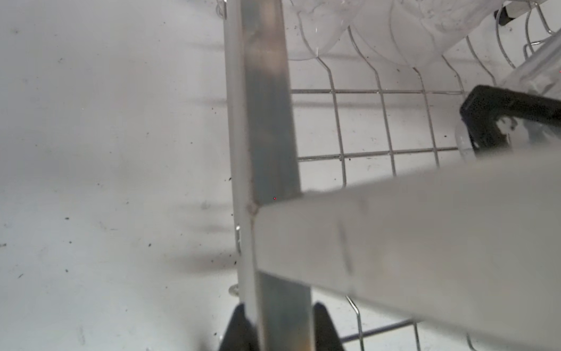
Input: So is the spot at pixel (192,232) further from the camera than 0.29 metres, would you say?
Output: No
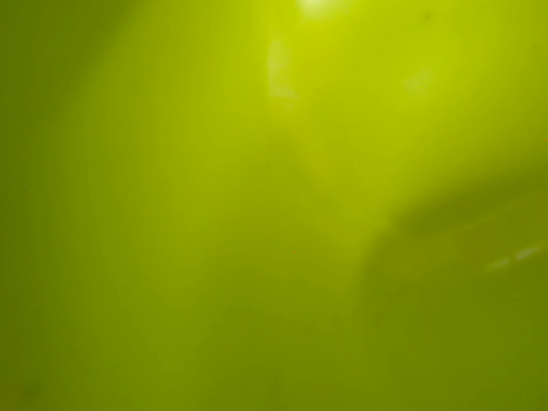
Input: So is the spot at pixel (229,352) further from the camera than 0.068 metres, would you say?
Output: No
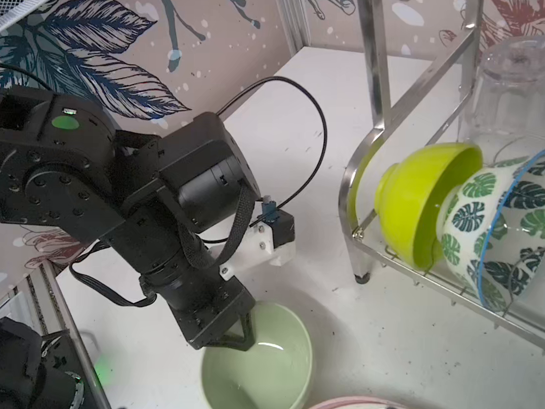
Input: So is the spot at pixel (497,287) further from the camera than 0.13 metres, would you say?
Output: Yes
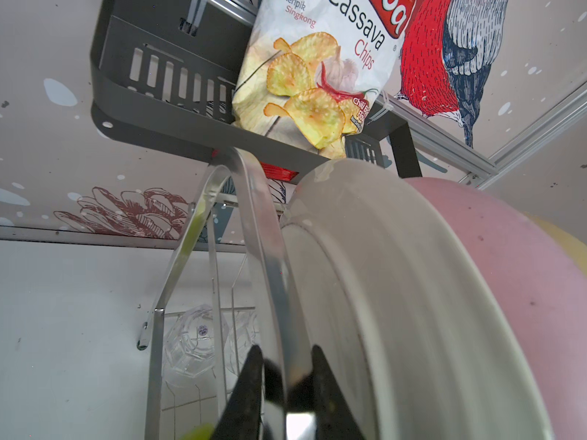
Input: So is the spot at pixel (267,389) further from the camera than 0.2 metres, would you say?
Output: No
